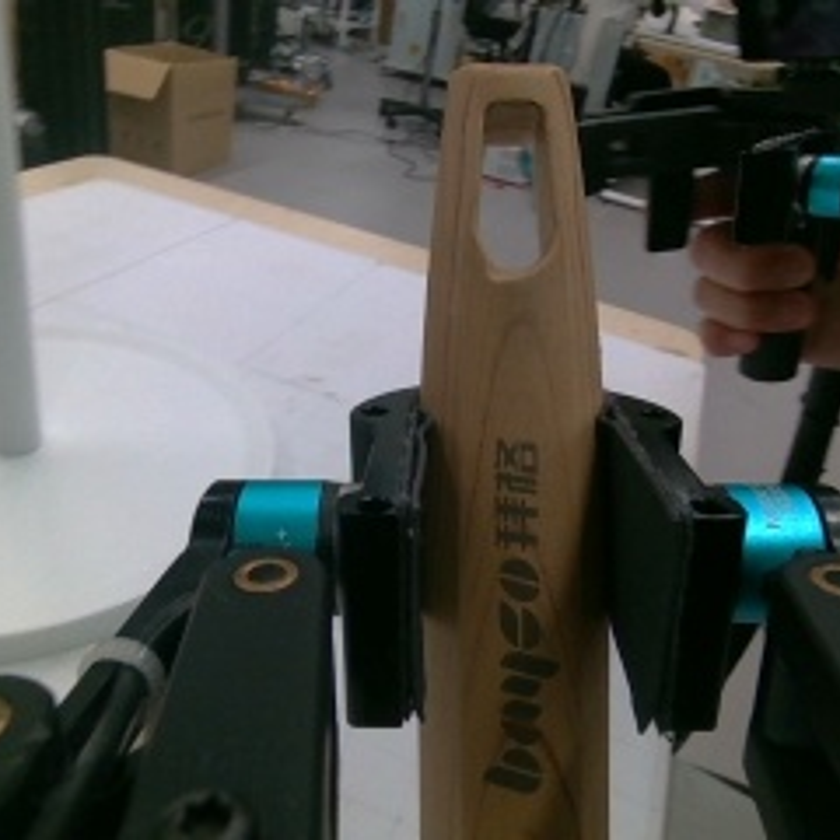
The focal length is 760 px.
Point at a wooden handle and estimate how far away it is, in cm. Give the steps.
Position in the image: (512, 740)
Edge pixels: (432, 453), (593, 453)
Size in pixels = 593 − 432 = 161 px
Actual size ≈ 1.8 cm
Depth = focal length × actual size / size in pixels = 760 × 1.8 / 161 = 8.5 cm
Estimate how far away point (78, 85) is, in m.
1.290
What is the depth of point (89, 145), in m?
1.346
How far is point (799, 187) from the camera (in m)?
0.208
